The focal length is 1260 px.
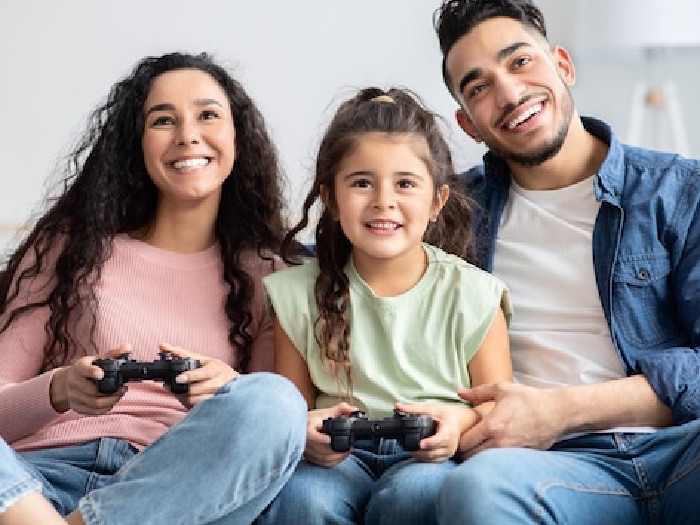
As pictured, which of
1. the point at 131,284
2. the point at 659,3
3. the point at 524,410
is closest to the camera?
the point at 524,410

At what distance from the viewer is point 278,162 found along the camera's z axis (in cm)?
230

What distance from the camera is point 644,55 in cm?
410

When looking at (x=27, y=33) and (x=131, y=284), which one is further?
(x=27, y=33)

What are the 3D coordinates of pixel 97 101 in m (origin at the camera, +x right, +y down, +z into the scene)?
(-0.81, -0.51, 4.04)

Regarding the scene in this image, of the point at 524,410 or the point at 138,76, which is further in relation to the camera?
the point at 138,76

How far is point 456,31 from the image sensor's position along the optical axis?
2075 mm

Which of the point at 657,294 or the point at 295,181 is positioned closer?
the point at 657,294

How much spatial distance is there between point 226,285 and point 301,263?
0.13 m

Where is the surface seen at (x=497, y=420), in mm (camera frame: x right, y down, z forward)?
(202, 216, 1728)

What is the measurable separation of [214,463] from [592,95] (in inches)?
113

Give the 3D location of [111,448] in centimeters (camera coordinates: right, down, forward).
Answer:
(-35, 27, 187)

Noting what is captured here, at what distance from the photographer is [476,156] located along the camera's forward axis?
13.3 feet

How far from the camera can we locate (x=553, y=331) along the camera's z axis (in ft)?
6.39

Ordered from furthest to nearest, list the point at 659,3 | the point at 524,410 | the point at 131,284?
the point at 659,3, the point at 131,284, the point at 524,410

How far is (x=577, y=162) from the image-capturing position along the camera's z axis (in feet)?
6.71

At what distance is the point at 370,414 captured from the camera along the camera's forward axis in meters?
1.84

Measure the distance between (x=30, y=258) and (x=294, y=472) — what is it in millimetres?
655

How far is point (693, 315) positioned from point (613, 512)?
379mm

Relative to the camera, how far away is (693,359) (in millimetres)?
1777

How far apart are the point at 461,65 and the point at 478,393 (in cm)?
57

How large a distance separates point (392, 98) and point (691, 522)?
82cm

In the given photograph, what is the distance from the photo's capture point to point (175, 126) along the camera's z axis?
2119 mm
